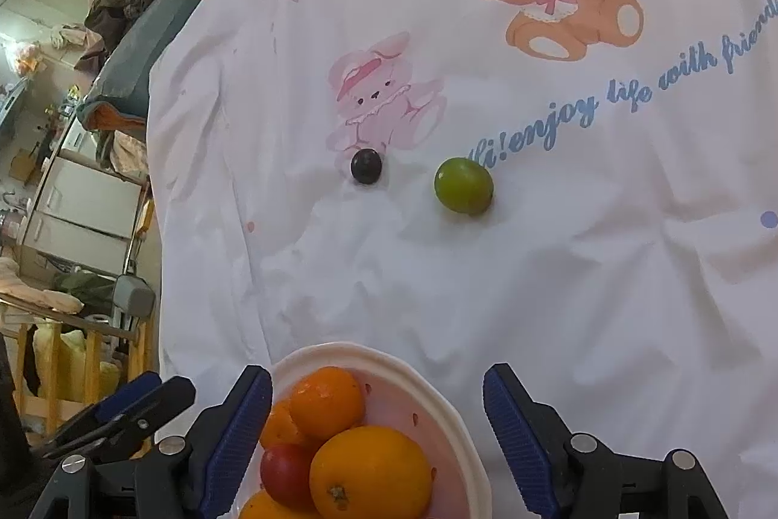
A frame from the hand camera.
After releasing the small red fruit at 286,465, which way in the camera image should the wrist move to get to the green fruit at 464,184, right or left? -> right
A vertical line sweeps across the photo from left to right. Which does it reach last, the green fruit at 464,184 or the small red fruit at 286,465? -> the green fruit
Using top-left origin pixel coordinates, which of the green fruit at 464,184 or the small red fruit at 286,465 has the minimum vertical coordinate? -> the green fruit
